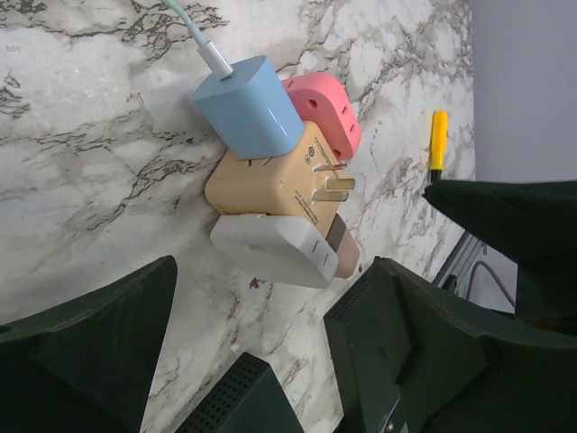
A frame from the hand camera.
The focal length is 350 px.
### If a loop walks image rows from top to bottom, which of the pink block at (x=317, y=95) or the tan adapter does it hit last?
the tan adapter

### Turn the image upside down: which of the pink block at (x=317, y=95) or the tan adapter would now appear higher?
the tan adapter

